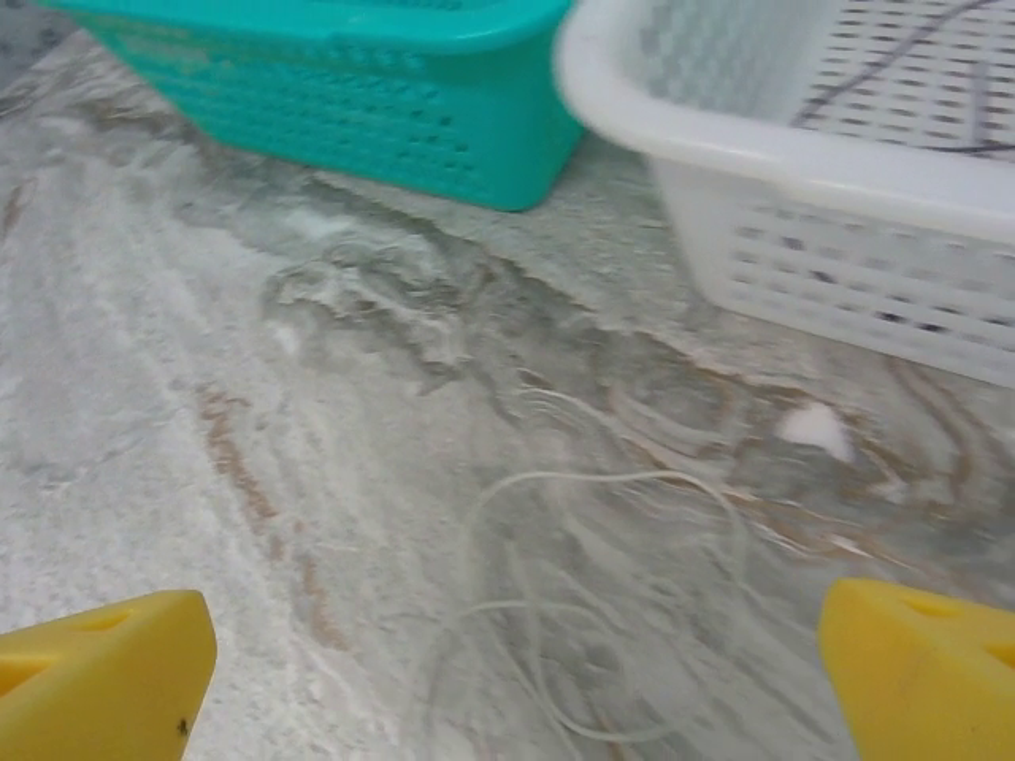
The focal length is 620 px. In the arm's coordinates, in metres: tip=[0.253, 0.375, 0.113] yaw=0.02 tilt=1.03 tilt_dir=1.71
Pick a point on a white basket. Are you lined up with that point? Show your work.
White basket: pixel (873, 241)
Going straight down, the gripper lands at: (582, 689)
Offset right in the image ≈ 0.083 m
Offset up in the image ≈ 0.083 m
Image right, in the arm's axes = (cos(yaw), sin(yaw)) = (cos(0.02), sin(0.02)) = (1.000, 0.020)
Image up, in the arm's axes = (-sin(yaw), cos(yaw)) = (-0.020, 1.000)
Move = offset right * image right + offset up * image up = 0.083 * (1.000, 0.020) + 0.083 * (-0.020, 1.000) = (0.081, 0.085) m
Target = tip + move = (0.253, 0.375) + (0.081, 0.085) = (0.334, 0.460) m
Length of the move = sqrt(0.081^2 + 0.085^2) = 0.117 m
Lined up (within 0.02 m)? 0.117 >= 0.02, so no
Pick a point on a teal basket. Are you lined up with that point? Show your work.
Teal basket: pixel (428, 95)
Going straight down, the gripper lands at: (582, 689)
Offset right in the image ≈ -0.029 m
Offset up in the image ≈ 0.166 m
Image right, in the arm's axes = (cos(yaw), sin(yaw)) = (cos(0.02), sin(0.02)) = (1.000, 0.020)
Image up, in the arm's axes = (-sin(yaw), cos(yaw)) = (-0.020, 1.000)
Move = offset right * image right + offset up * image up = -0.029 * (1.000, 0.020) + 0.166 * (-0.020, 1.000) = (-0.032, 0.165) m
Target = tip + move = (0.253, 0.375) + (-0.032, 0.165) = (0.221, 0.540) m
Length of the move = sqrt((-0.032)^2 + 0.165^2) = 0.168 m
Lined up (within 0.02 m)? 0.168 >= 0.02, so no
